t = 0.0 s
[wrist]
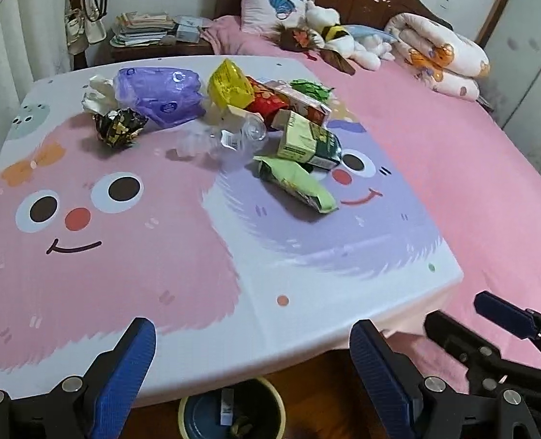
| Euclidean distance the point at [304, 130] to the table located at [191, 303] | 29.9 centimeters. |
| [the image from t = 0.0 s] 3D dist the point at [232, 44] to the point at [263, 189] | 109.8 centimeters. |
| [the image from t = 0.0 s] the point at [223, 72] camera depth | 46.3 centimeters. |
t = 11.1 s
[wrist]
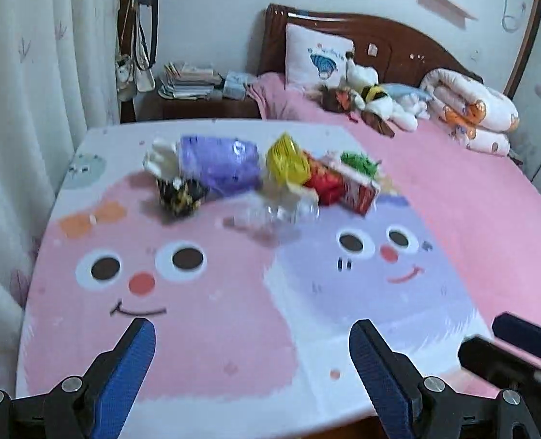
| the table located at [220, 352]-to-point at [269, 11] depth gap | 101.3 centimeters. |
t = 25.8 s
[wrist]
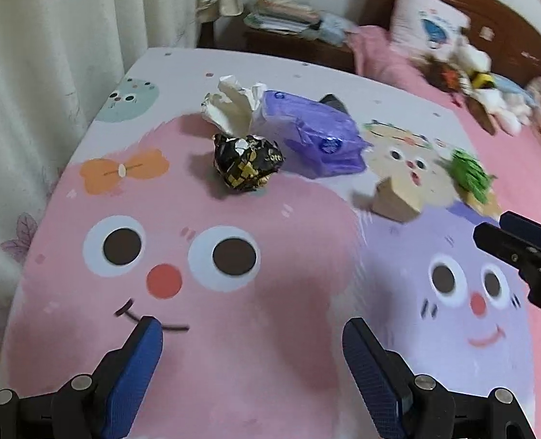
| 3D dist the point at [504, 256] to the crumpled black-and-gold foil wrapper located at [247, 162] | 23.7 centimeters. |
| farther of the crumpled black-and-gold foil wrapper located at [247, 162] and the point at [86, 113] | The point at [86, 113]. |
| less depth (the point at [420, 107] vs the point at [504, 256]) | The point at [504, 256]. |
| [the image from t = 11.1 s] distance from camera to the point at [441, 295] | 38.4 centimeters. |
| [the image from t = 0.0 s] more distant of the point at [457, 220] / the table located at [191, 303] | The point at [457, 220]. |
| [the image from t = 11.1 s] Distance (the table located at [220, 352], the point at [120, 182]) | 32.7 centimeters. |
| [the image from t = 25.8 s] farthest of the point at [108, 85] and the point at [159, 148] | The point at [108, 85]. |
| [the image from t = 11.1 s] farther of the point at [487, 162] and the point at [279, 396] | The point at [487, 162]. |
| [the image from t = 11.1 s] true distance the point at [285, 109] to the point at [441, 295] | 101.1 centimeters. |
